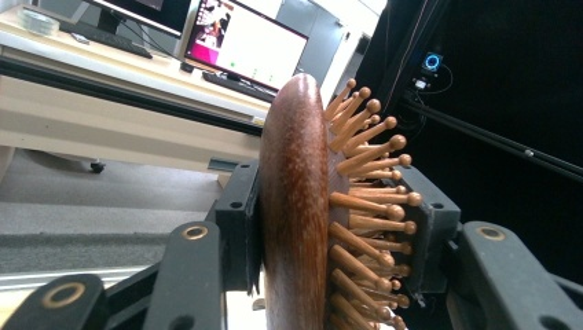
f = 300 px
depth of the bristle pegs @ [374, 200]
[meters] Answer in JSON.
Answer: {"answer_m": 0.1}
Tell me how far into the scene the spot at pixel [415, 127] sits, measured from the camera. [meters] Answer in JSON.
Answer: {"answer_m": 1.4}
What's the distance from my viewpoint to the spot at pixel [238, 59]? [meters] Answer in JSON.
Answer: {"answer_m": 1.6}
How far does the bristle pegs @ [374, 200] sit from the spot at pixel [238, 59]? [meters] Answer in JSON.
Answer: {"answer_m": 1.7}
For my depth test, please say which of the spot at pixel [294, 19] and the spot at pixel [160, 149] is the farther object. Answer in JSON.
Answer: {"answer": "spot at pixel [294, 19]"}
